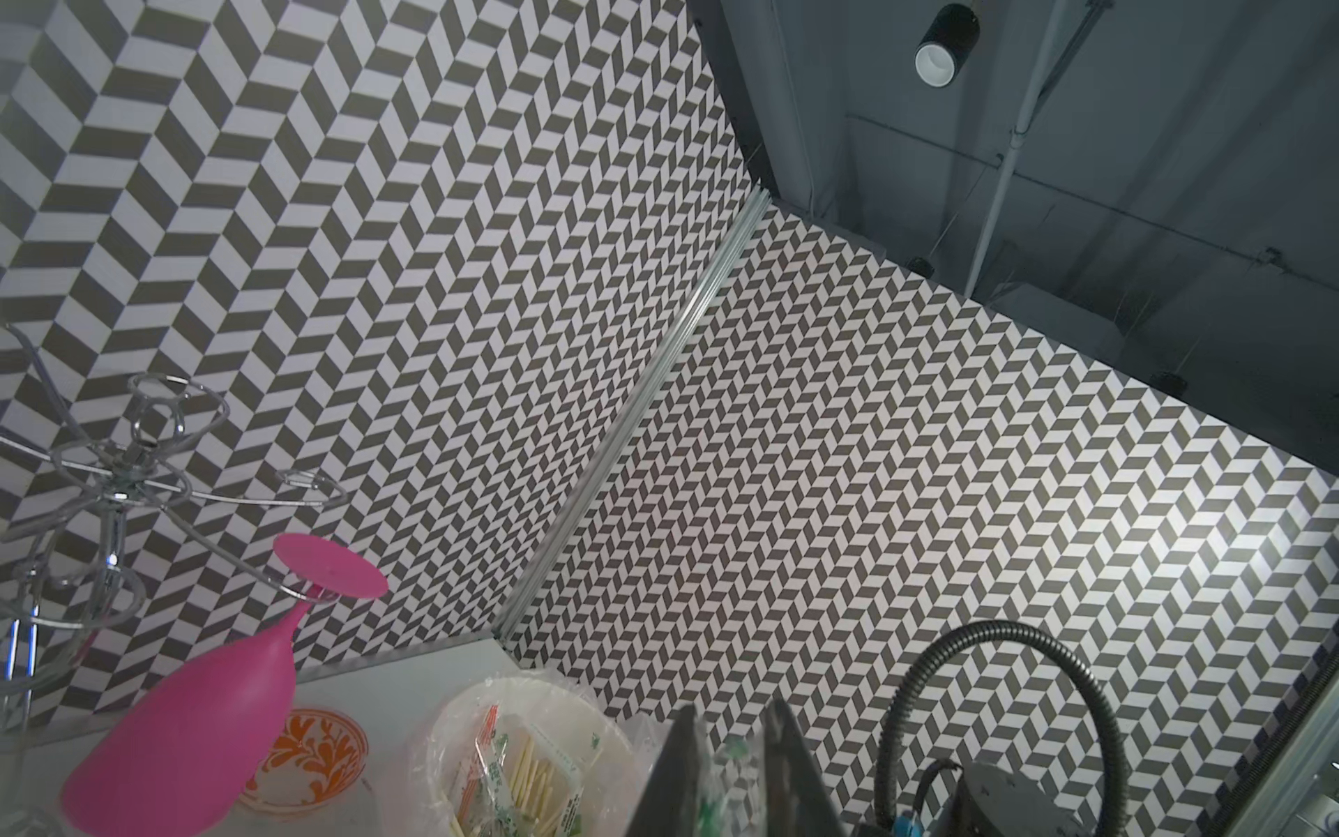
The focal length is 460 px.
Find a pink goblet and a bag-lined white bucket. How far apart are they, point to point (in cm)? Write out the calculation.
Pink goblet: at (190, 730), depth: about 30.0 cm
Bag-lined white bucket: at (448, 730), depth: about 37.7 cm
Offset in the image plane: about 13.2 cm
Depth offset = 37.7 - 30.0 = 7.7 cm
Distance = sqrt(offset in the image plane^2 + depth offset^2) = sqrt(13.2^2 + 7.7^2) = 15.3 cm
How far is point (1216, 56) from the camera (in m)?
1.413
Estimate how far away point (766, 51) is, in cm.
182.2
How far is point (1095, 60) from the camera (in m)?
1.589
